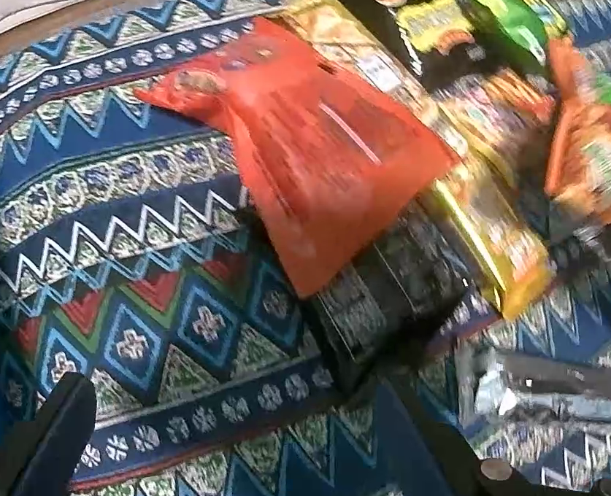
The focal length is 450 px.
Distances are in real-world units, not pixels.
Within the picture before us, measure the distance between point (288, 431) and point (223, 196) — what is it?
0.12 m

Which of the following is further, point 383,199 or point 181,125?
point 181,125

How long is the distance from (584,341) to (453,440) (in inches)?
8.01

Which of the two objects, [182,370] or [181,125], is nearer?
[182,370]

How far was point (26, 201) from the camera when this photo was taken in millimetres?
199

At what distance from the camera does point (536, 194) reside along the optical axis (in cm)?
26.4

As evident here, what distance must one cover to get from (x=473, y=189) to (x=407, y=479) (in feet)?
0.56

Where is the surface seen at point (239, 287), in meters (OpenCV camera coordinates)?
(-0.031, 0.019, 0.211)

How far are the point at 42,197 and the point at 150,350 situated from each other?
9.8 cm

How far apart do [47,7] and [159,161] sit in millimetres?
728

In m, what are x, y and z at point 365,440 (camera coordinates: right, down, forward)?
(0.031, 0.090, 0.197)

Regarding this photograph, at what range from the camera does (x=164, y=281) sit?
20.1cm

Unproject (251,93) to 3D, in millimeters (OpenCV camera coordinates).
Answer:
(-23, -70, 194)

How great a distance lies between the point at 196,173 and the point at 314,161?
0.07 meters

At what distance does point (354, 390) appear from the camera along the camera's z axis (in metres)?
0.20

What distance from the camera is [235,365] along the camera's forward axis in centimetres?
19.6

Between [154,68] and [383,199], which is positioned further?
[154,68]

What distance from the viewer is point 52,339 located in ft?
0.59

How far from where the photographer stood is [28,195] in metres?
0.20

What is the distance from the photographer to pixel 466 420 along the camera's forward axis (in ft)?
0.68

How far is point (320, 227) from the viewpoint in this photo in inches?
7.31
